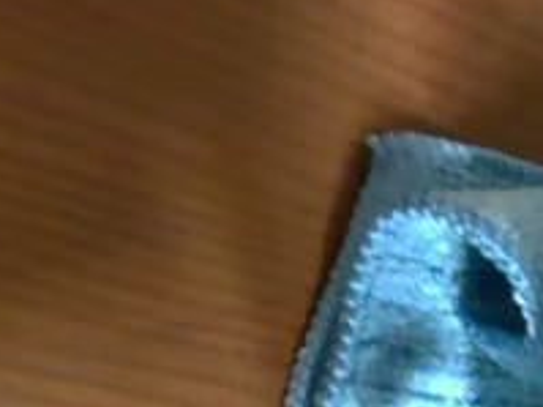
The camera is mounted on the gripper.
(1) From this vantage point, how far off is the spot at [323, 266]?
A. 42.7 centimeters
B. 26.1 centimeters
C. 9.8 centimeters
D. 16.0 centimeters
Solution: D
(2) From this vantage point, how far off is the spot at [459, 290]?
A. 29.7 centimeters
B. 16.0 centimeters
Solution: B
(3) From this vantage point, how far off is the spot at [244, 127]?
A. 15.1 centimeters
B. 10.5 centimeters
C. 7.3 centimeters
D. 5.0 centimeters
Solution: A
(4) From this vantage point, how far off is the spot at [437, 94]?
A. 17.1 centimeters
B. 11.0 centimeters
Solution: A
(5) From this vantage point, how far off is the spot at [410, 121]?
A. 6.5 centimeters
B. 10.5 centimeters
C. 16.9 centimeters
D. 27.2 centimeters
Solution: C
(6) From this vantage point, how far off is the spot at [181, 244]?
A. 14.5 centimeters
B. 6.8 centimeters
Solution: A
